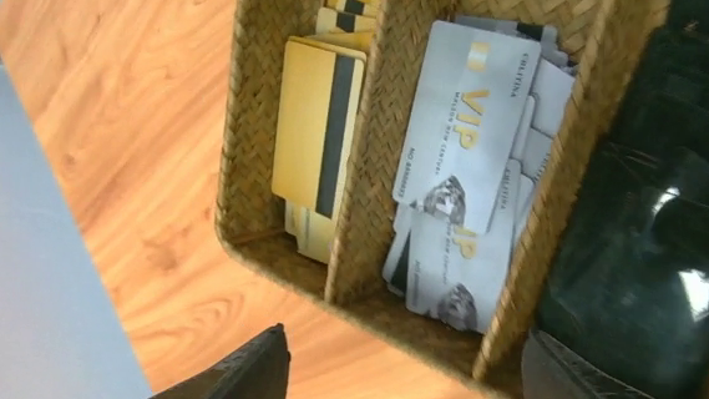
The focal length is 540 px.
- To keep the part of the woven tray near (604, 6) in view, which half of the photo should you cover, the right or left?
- left
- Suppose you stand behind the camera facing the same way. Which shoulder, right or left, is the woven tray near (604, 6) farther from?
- left
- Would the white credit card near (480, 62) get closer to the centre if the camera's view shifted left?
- no
